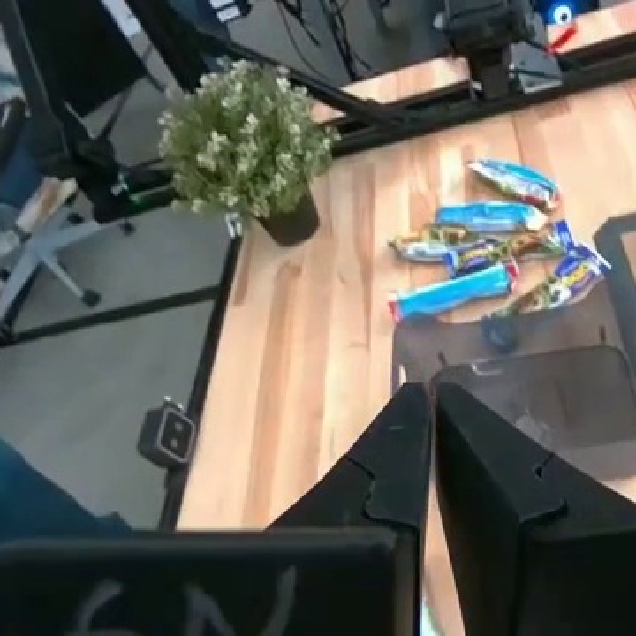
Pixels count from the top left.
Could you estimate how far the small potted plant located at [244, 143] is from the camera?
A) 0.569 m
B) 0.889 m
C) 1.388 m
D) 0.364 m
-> A
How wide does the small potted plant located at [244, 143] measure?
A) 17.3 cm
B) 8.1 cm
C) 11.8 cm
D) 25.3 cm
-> A
